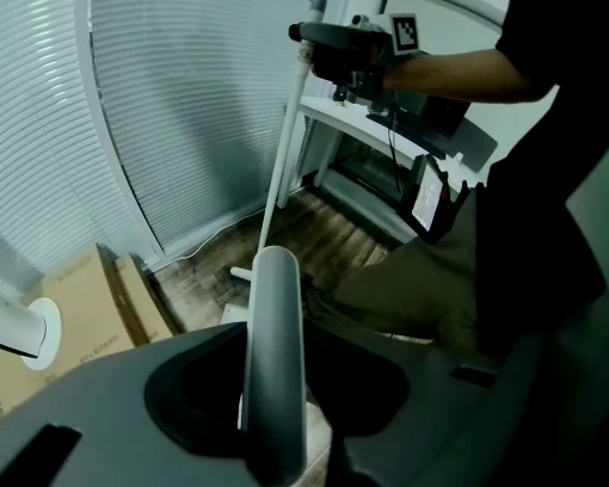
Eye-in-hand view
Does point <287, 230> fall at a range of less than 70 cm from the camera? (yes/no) no
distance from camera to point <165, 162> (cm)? Approximately 51.2 cm.
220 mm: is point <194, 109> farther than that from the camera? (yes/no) yes
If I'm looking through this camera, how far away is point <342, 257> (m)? Roughly 1.208 m.
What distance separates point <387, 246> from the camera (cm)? It's about 138.4 cm away.
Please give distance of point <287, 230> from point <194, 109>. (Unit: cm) It comes to 88.4 cm.
